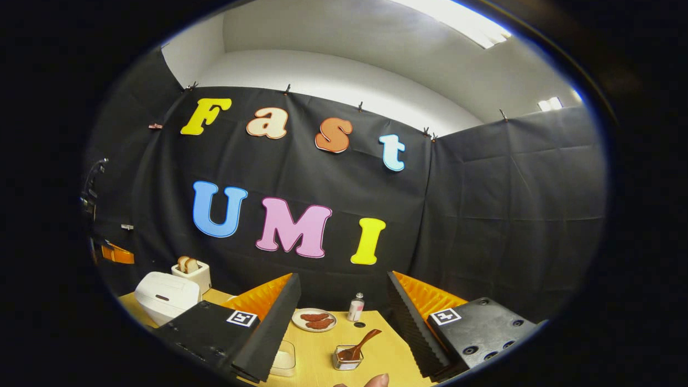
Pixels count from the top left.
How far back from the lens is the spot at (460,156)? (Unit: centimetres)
Roughly 93.0 centimetres from the viewpoint.
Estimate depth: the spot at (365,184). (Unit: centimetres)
Somewhere near 101.7 centimetres.
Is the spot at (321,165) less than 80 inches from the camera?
Yes.
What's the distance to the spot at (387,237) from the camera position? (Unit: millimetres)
That's 987 millimetres.
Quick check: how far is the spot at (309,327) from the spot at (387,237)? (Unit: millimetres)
Around 702 millimetres.
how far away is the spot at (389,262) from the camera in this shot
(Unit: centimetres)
That's 96.7 centimetres.
